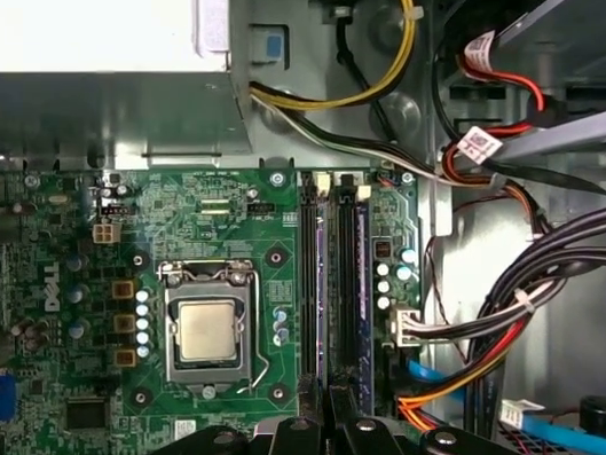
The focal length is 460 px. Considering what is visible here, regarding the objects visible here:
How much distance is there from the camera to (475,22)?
0.198m

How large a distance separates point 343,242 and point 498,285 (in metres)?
0.080

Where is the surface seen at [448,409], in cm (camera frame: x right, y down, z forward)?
(8.6, 10.7, 27.0)

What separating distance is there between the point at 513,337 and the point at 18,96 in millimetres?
212

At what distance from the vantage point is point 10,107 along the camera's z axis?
13.9cm

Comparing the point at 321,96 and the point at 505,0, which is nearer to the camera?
the point at 505,0

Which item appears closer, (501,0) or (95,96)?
(95,96)

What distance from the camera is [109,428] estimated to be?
247 millimetres

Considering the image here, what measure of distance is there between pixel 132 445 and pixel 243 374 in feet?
0.240

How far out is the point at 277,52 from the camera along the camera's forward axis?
260 millimetres

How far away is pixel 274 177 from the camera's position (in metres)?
0.251

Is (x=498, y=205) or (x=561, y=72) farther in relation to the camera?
(x=498, y=205)

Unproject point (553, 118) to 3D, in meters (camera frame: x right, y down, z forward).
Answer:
(0.100, -0.043, 0.180)

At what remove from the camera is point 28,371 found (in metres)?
0.243

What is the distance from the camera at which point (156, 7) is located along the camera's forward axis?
0.106 m

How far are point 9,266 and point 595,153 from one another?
12.10 inches

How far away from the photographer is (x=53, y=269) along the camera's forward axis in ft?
0.799

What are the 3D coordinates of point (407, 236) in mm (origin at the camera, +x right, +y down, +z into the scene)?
(58, 5, 256)

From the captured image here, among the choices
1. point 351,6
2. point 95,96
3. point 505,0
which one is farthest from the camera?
point 351,6

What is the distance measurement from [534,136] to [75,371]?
0.250 metres

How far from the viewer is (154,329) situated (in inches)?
9.73

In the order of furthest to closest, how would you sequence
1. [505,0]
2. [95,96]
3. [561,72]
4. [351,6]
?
[351,6]
[561,72]
[505,0]
[95,96]

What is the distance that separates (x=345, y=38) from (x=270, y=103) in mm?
66
